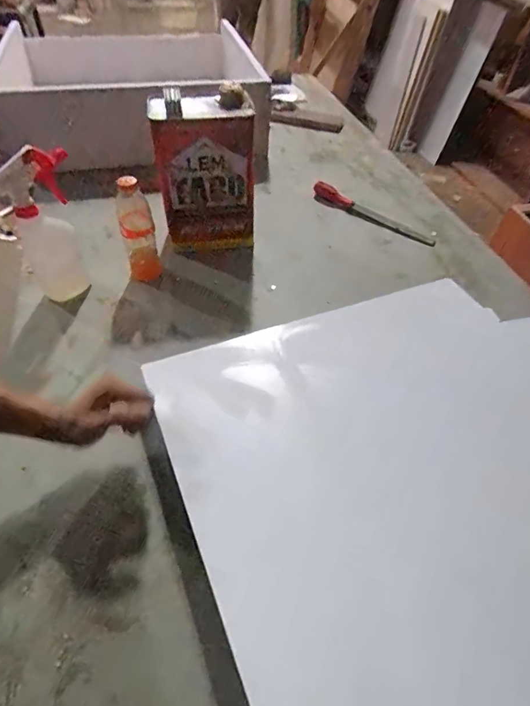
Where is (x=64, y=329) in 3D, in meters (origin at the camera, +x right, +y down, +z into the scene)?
(-0.342, -0.039, 0.725)

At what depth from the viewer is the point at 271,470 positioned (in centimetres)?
66.6

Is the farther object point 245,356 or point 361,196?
point 361,196

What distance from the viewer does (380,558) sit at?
0.644m

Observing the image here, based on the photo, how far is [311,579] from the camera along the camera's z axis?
2.172 ft

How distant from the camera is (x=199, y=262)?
2.838ft

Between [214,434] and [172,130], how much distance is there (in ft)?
1.609

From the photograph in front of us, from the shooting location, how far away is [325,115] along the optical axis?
1.354 metres

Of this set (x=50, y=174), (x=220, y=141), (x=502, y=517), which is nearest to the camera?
(x=502, y=517)

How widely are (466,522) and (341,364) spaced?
0.294 metres

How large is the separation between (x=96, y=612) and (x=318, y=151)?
1.162m

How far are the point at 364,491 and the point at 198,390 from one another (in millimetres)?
294

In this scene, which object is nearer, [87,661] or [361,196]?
[87,661]

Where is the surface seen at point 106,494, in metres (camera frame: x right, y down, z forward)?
(-0.195, 0.174, 0.514)

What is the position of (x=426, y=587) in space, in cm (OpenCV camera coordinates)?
(24.3, 35.4, 62.7)

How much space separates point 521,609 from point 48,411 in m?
0.674

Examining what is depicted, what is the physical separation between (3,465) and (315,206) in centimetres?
84.0

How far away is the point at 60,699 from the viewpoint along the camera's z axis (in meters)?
0.381

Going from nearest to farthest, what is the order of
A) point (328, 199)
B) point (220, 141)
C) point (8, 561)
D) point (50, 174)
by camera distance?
point (8, 561) → point (50, 174) → point (220, 141) → point (328, 199)

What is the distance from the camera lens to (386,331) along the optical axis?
1.948ft

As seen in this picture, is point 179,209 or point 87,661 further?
point 179,209

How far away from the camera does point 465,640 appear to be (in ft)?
1.967

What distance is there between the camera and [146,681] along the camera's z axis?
39.2cm
